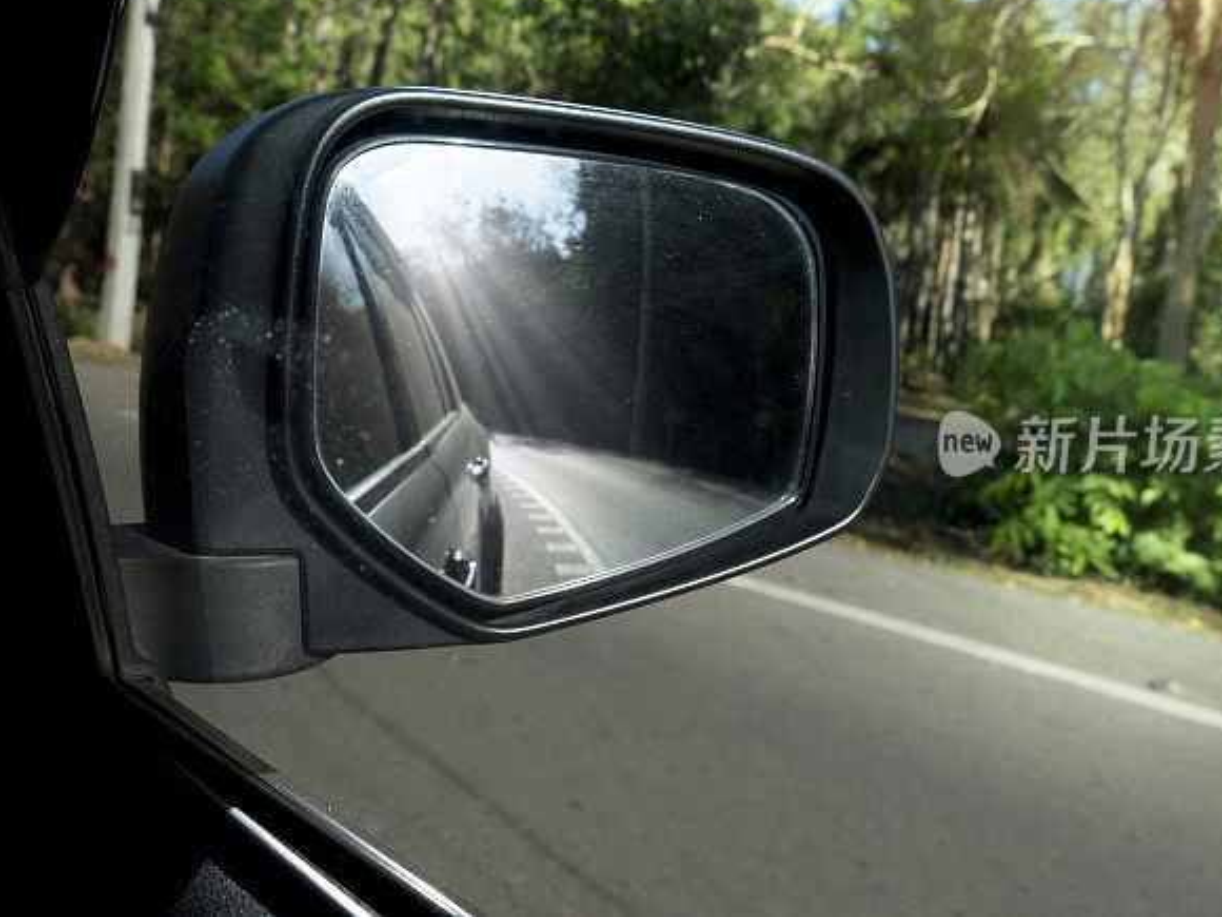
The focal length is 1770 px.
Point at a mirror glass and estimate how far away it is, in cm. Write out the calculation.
Location: (557, 357)
Endpoints: (317, 332), (810, 386)
Apparent span = sqrt((810 - 317)^2 + (386 - 332)^2) = 496 px
Actual span ≈ 16.9 cm
Distance from the camera = focal length * actual span / apparent span = 1770 * 16.9 / 496 = 60.3 cm
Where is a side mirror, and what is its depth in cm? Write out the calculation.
Location: (494, 374)
Endpoints: (146, 456), (885, 285)
Apparent span = sqrt((885 - 146)^2 + (456 - 285)^2) = 759 px
Actual span ≈ 25.4 cm
Distance from the camera = focal length * actual span / apparent span = 1770 * 25.4 / 759 = 59.2 cm
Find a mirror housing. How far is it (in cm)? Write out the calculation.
Location: (264, 386)
Endpoints: (144, 450), (890, 291)
Apparent span = sqrt((890 - 144)^2 + (450 - 291)^2) = 763 px
Actual span ≈ 24.1 cm
Distance from the camera = focal length * actual span / apparent span = 1770 * 24.1 / 763 = 55.9 cm
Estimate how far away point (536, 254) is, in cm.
58.2
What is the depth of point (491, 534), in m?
0.61
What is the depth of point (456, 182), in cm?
58.7
